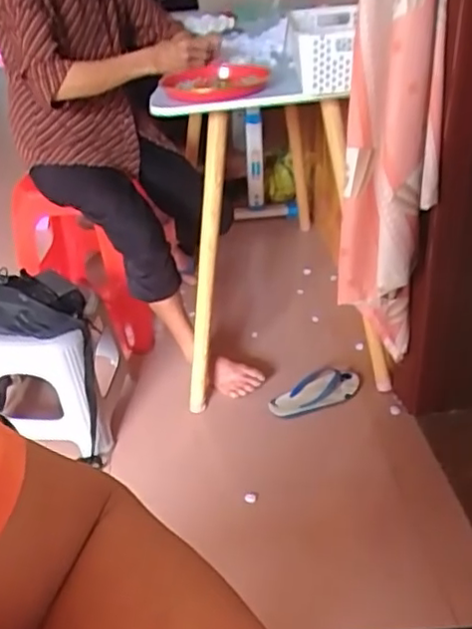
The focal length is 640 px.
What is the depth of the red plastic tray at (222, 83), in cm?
126.8
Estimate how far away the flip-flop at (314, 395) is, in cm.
156.6
